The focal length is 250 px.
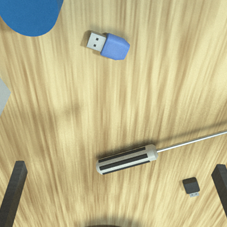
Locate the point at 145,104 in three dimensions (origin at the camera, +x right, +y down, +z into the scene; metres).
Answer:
(0.030, -0.008, 0.234)

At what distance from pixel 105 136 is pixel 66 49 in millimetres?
104

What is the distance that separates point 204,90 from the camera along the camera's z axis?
0.226 metres

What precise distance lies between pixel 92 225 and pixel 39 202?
0.331 ft

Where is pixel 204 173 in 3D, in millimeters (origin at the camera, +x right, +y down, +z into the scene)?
(112, 74, 309)

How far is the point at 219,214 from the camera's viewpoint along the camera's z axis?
0.380 metres

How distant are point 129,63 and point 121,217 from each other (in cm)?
26.2

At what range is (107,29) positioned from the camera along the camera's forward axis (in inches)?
7.29

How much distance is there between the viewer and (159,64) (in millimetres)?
207

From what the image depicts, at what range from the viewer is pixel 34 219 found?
369 mm

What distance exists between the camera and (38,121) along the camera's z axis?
24.1cm

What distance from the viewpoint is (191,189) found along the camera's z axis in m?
0.318

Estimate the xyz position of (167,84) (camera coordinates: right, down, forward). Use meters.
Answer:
(0.048, -0.025, 0.221)

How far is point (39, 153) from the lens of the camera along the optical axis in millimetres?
272

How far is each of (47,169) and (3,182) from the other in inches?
2.48

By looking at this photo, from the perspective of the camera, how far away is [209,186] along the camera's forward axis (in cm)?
32.8
